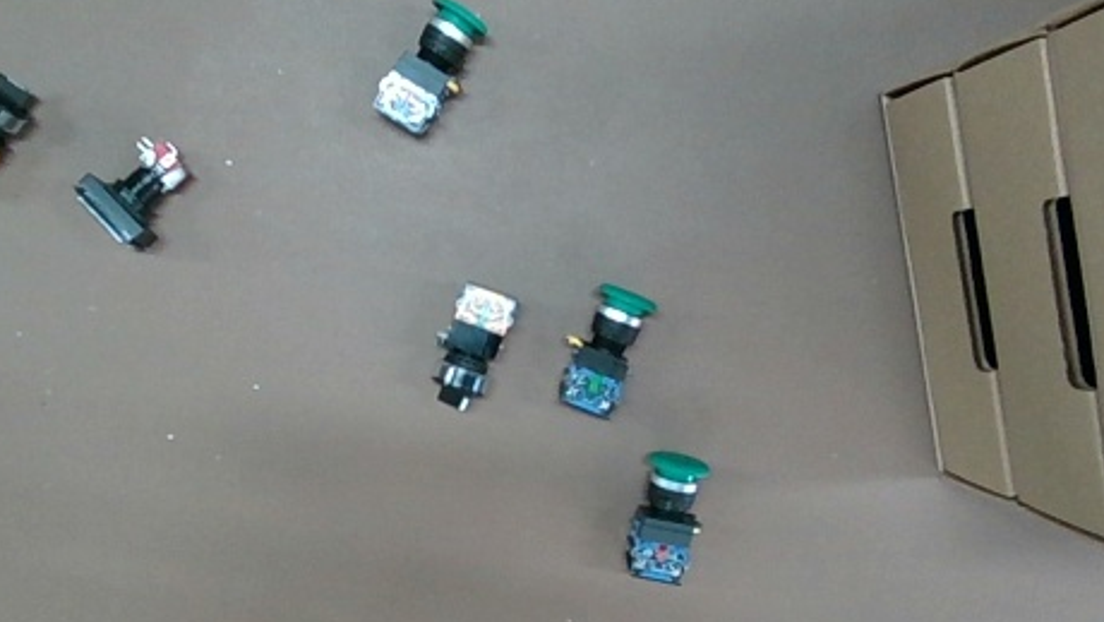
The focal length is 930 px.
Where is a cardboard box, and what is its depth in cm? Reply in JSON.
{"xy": [939, 222], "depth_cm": 52.0}
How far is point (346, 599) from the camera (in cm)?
61.5
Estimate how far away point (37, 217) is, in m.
0.603
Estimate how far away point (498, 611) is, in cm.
61.0
